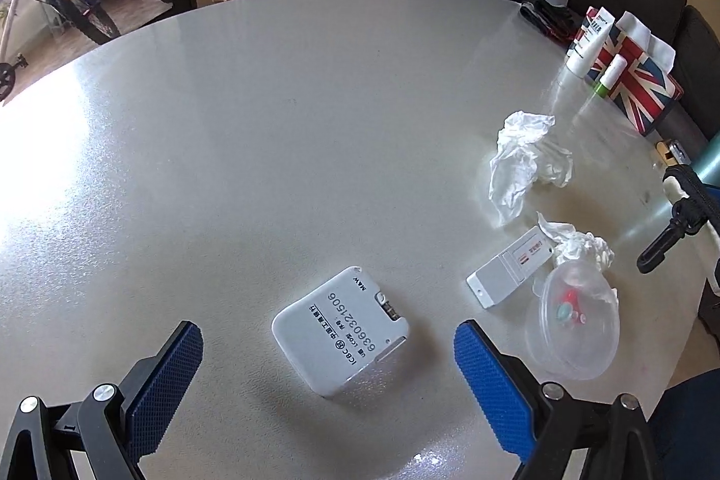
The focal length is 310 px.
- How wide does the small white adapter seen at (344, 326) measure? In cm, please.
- About 4.7cm, judging by the image.
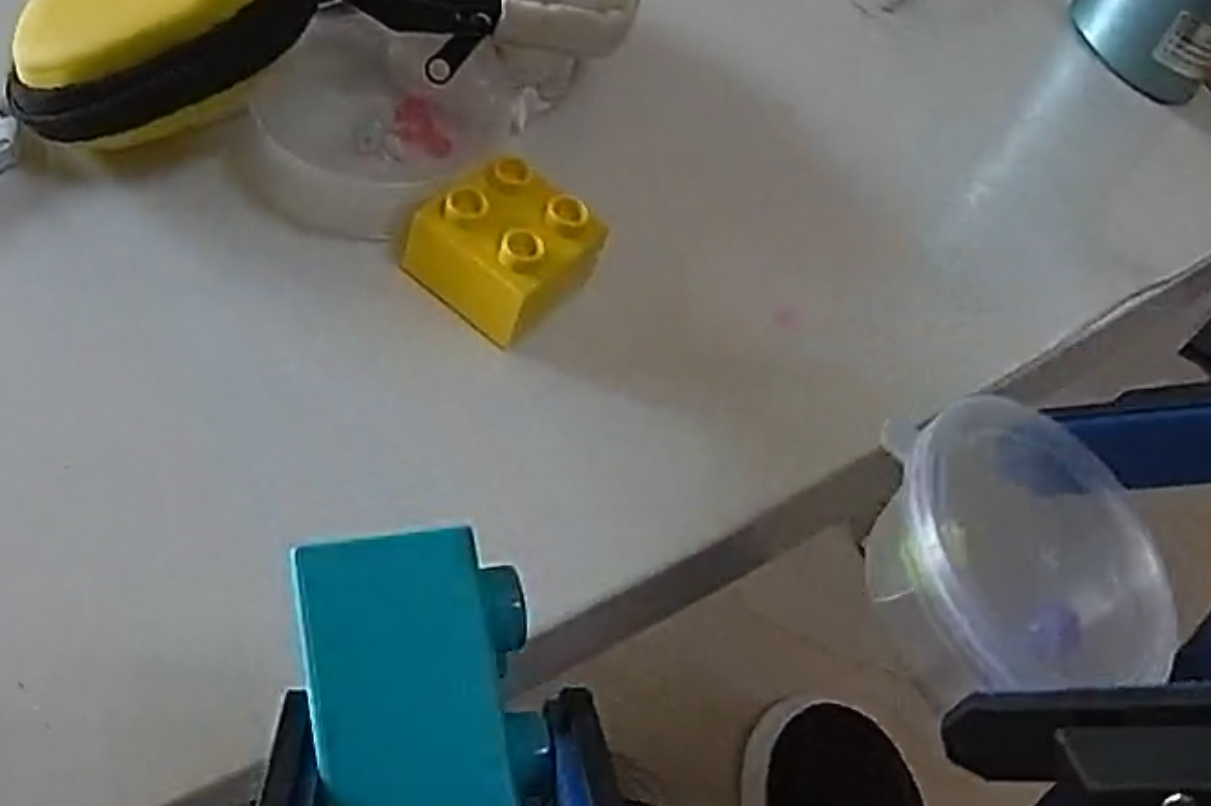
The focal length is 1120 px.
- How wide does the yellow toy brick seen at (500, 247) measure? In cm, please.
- About 3.4cm, judging by the image.
